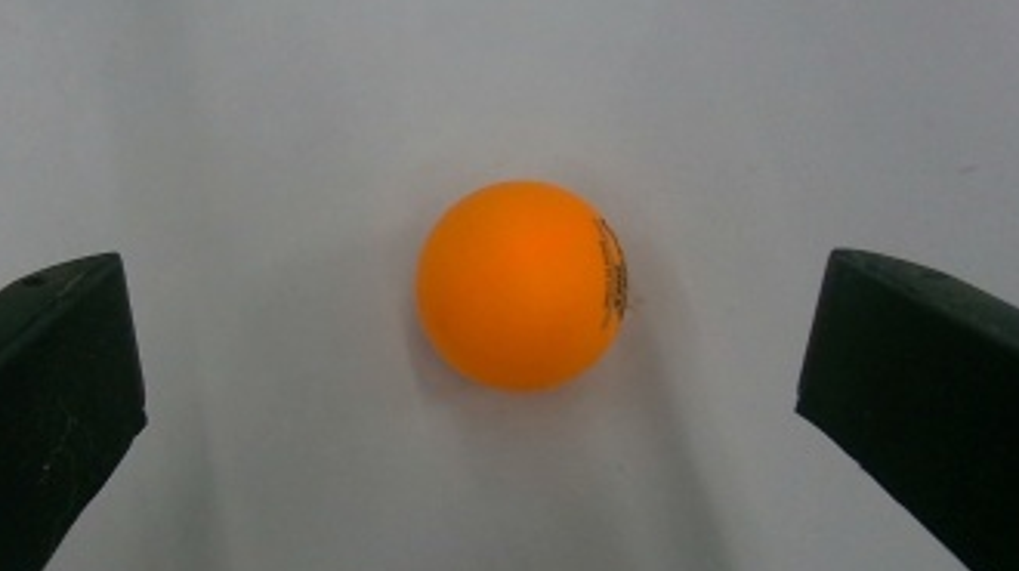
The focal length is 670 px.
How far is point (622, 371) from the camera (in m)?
0.14
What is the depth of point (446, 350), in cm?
12.7
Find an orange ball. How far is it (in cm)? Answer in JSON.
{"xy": [520, 288], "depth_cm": 11.6}
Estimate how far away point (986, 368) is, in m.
0.07
